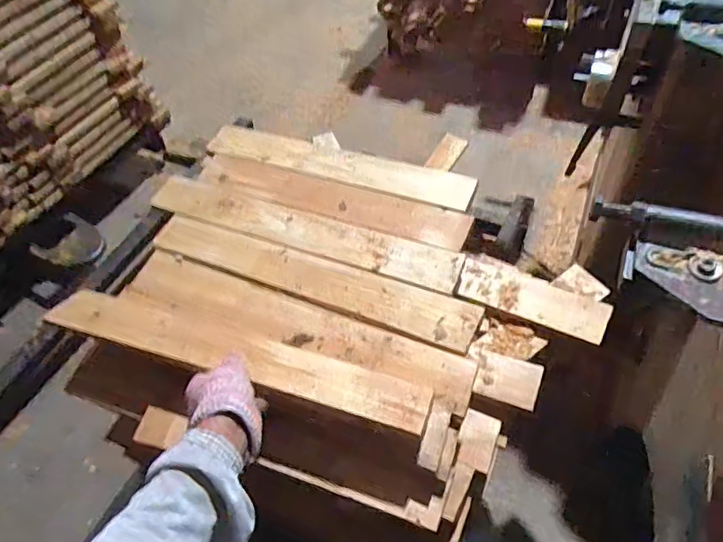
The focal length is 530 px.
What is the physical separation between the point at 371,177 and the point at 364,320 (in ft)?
0.887

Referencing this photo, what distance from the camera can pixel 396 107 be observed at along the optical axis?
2218mm

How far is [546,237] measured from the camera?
1.647 meters

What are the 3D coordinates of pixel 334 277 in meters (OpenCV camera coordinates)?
(-0.039, 0.010, 0.780)

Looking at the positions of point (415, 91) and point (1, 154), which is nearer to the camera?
point (1, 154)

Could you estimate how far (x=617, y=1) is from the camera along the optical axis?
40.70 inches

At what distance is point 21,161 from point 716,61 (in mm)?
1674

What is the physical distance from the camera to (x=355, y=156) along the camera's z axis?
3.029 ft

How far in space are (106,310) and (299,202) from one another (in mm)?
354

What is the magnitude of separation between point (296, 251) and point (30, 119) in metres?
1.126

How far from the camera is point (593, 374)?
128.1cm

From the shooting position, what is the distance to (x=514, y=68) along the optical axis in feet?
6.985

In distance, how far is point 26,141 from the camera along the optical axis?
4.979 feet

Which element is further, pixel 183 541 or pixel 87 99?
pixel 87 99

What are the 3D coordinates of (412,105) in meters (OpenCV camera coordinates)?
(0.209, -0.686, 2.205)

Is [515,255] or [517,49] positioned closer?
[515,255]

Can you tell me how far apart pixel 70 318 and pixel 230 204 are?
11.79 inches

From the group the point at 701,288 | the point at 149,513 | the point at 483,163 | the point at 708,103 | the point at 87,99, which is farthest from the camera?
the point at 483,163

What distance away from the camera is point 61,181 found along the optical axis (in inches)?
66.39

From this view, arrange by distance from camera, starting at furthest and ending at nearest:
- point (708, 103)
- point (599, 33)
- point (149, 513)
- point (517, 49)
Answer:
point (517, 49), point (599, 33), point (708, 103), point (149, 513)

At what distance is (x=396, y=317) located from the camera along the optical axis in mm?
729

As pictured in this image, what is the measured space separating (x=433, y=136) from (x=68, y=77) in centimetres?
135.9

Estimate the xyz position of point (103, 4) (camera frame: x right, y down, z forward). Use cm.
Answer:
(-82.0, -84.6, 169.5)
